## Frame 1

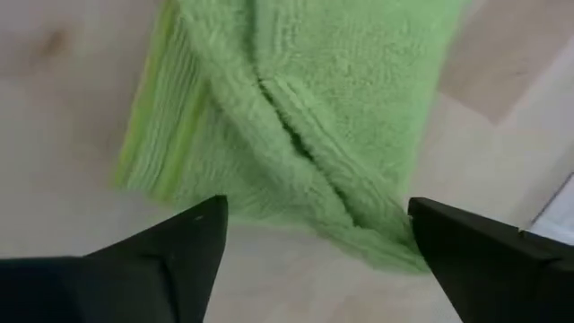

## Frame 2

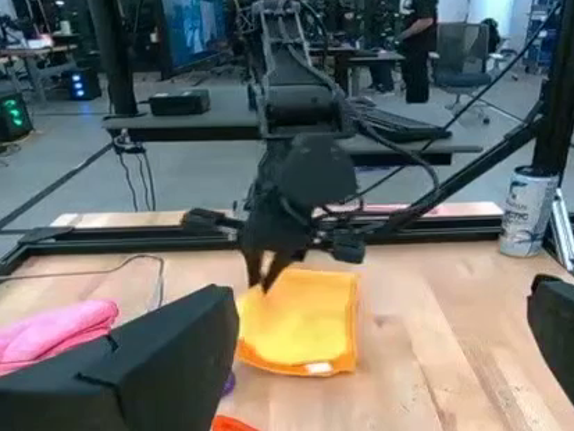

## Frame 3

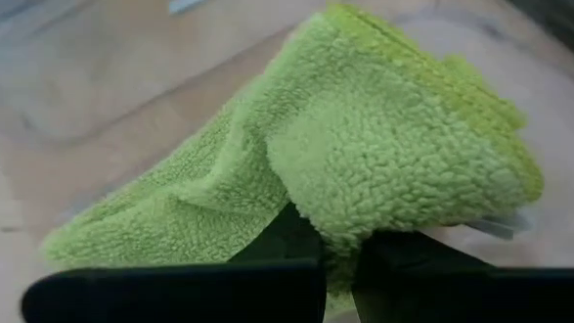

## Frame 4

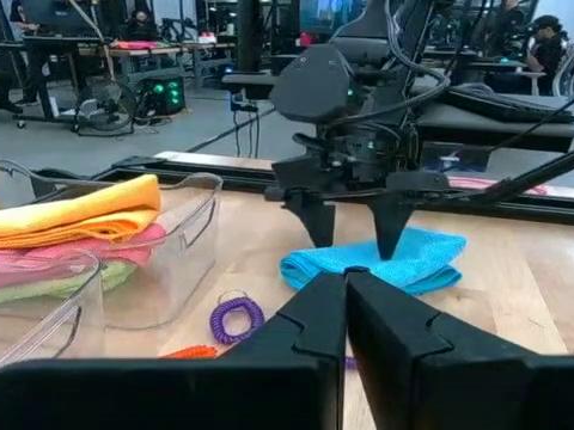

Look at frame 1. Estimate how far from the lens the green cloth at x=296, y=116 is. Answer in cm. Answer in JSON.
{"answer_cm": 10.1}
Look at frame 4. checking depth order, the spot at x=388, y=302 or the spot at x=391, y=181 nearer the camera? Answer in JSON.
{"answer": "spot at x=388, y=302"}
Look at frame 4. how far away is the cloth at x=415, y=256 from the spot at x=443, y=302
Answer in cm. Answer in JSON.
{"answer_cm": 5.2}
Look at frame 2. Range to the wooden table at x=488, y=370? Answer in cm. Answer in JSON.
{"answer_cm": 43.6}
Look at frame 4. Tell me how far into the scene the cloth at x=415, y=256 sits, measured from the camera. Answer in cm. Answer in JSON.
{"answer_cm": 36.9}
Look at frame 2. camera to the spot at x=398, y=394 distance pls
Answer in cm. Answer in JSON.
{"answer_cm": 42.2}
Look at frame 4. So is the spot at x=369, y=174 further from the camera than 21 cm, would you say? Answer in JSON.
{"answer": true}
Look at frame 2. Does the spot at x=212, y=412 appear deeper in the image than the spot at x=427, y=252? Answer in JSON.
{"answer": false}
